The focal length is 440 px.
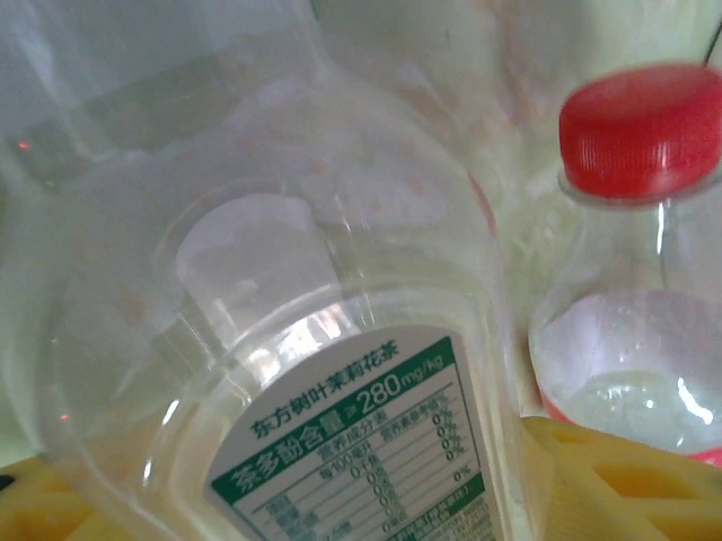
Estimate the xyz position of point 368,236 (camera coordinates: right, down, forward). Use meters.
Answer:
(0.002, -0.009, 0.111)

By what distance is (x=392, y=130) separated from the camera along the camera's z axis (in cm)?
10.3

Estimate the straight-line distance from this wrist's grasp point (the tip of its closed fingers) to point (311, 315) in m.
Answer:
0.026

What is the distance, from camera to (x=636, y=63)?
0.430ft

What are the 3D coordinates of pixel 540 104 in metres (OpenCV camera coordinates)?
(0.049, -0.045, 0.120)

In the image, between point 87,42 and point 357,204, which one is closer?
point 87,42

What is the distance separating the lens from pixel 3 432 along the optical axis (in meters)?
0.088

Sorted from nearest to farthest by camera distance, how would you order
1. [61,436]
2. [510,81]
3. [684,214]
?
1. [61,436]
2. [510,81]
3. [684,214]

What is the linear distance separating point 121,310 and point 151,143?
34 millimetres

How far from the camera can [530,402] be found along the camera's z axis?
17.0 cm

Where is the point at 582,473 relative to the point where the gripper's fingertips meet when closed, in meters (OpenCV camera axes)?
(0.032, 0.000, -0.030)

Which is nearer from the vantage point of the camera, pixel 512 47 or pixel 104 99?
pixel 104 99

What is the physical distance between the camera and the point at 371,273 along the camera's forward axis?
4.53 inches

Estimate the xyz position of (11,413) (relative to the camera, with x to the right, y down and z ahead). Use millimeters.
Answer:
(-70, 29, 88)

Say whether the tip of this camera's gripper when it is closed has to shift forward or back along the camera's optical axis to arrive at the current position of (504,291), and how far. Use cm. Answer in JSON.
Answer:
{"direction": "forward", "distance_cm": 4.6}

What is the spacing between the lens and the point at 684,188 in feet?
0.278

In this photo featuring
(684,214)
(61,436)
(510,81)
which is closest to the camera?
(61,436)

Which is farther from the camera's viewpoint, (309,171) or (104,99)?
(309,171)

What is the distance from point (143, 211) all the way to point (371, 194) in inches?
1.98

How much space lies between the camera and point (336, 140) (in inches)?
3.91

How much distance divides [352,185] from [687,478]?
81 mm

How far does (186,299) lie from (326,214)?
36 mm

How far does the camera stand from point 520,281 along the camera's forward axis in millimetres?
143

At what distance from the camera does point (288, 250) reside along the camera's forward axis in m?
0.103

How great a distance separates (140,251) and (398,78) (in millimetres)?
67

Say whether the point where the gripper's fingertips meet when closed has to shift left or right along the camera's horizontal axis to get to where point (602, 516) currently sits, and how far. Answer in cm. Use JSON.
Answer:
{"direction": "right", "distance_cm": 3.1}
